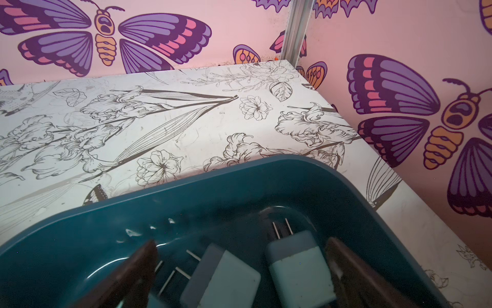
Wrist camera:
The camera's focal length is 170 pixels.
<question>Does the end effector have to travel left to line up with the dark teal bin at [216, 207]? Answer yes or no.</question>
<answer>yes</answer>
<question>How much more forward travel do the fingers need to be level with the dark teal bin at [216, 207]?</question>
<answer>~2.3 inches</answer>
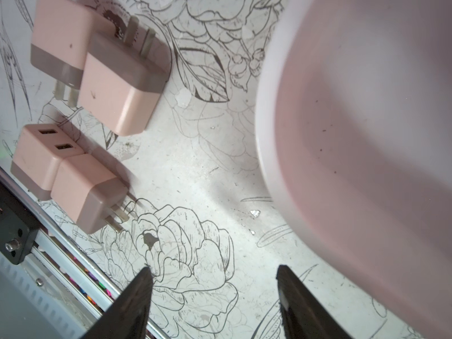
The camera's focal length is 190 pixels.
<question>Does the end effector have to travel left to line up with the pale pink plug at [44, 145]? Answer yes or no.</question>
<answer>yes</answer>
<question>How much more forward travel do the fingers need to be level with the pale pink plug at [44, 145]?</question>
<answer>~2.9 inches</answer>
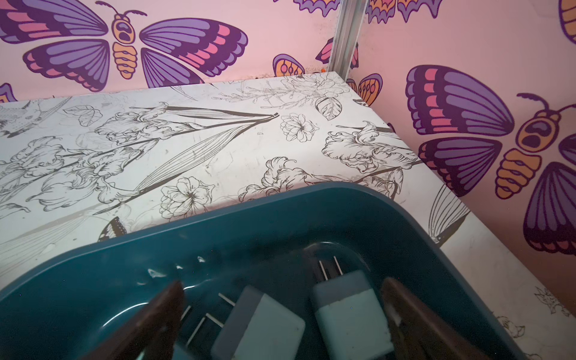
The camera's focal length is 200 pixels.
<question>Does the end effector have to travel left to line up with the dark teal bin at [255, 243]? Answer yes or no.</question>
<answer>yes</answer>
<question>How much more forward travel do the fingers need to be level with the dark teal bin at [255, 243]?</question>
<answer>~2.4 inches</answer>
